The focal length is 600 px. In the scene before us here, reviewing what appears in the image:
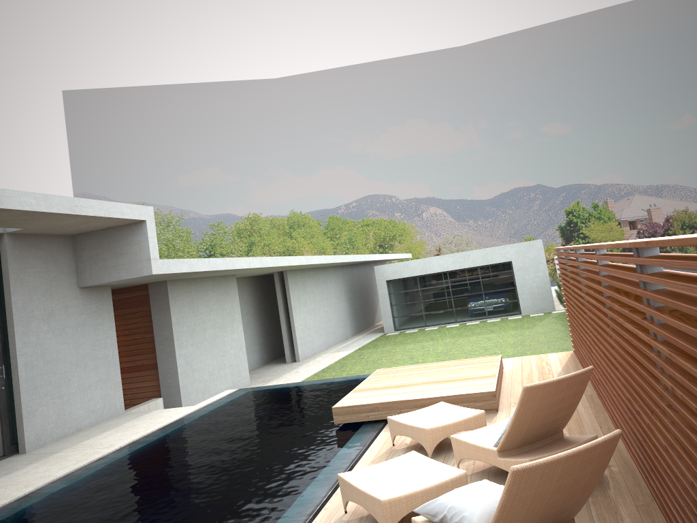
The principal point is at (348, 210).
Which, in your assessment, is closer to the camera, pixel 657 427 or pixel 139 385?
pixel 657 427

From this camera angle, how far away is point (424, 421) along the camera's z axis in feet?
19.6

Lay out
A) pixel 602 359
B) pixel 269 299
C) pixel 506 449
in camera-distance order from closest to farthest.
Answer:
1. pixel 506 449
2. pixel 602 359
3. pixel 269 299

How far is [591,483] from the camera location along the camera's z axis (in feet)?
10.2

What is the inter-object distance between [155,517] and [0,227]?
17.3 feet

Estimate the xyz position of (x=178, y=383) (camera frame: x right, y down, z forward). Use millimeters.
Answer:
(-3616, 3676, 12806)

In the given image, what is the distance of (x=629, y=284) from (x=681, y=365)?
1.09 meters

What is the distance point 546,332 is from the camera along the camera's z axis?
17.3 m

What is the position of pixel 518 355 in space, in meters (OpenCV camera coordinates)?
(4.00, 3.39, 14.16)

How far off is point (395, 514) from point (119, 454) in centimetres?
515

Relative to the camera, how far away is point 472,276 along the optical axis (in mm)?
24146

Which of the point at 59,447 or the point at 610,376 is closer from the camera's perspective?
the point at 610,376

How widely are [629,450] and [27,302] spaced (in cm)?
850

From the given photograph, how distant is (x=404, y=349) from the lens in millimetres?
18686

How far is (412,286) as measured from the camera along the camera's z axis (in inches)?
976

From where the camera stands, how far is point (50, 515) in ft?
18.9

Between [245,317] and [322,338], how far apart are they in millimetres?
3608

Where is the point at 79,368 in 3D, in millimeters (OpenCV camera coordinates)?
(-4516, 2652, 10116)

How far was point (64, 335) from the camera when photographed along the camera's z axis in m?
9.92

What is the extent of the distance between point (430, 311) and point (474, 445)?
65.0ft

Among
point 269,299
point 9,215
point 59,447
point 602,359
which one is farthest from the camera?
point 269,299

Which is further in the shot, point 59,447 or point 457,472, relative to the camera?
point 59,447

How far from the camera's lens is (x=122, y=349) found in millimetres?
13526
